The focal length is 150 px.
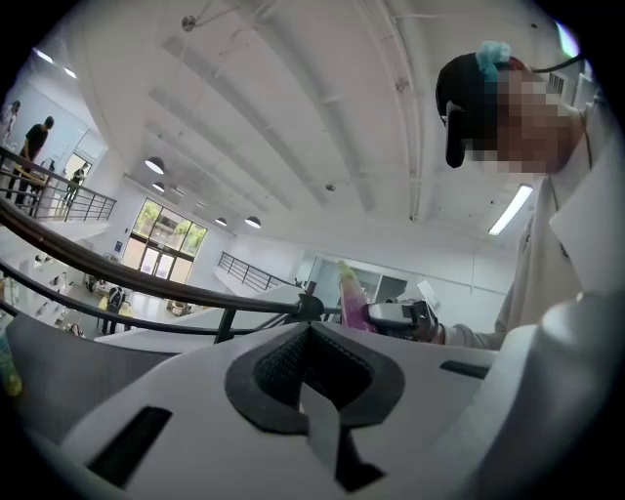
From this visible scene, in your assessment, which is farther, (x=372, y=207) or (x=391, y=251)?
(x=372, y=207)

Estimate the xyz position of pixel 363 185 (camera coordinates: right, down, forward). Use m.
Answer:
(1.193, -1.371, 3.020)

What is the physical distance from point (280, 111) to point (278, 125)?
0.33 meters

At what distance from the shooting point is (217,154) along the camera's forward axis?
3.33 meters

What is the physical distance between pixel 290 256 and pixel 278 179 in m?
2.43

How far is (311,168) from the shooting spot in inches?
129.26

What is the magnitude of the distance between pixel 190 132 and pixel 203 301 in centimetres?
451.1

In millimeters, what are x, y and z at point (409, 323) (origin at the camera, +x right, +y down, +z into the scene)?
(135, 105, 164)

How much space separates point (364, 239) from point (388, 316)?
12.058 feet

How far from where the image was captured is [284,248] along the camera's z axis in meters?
5.07

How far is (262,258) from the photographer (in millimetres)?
5434

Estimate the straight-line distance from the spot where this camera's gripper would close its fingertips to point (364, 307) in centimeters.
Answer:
9.1

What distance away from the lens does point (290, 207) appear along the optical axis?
5.22 m

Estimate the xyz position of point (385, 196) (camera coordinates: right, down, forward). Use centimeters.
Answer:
(173.1, -115.2, 307.9)

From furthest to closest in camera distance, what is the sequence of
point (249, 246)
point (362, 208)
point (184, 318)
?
point (249, 246)
point (362, 208)
point (184, 318)

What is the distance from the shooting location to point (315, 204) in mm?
4588

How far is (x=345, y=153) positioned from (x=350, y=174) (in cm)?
43.3

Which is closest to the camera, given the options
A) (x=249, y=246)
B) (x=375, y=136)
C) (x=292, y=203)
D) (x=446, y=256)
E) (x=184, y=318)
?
(x=184, y=318)

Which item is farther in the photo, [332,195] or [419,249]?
[332,195]

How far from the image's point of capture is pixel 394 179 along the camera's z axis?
94.20 inches

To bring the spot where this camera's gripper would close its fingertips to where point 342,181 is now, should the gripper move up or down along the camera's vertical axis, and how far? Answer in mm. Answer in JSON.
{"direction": "up", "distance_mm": 1454}

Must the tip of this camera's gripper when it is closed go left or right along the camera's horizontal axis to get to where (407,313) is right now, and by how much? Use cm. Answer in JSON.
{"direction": "right", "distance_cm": 12.8}

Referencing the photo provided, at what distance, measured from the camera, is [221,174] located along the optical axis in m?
4.21

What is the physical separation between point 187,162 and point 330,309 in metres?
5.97

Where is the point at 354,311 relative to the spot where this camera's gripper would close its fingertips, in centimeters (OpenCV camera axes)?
(4.8, 2.8, 6.3)

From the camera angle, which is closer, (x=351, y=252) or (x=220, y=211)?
(x=351, y=252)

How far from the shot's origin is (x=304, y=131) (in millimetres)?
2318
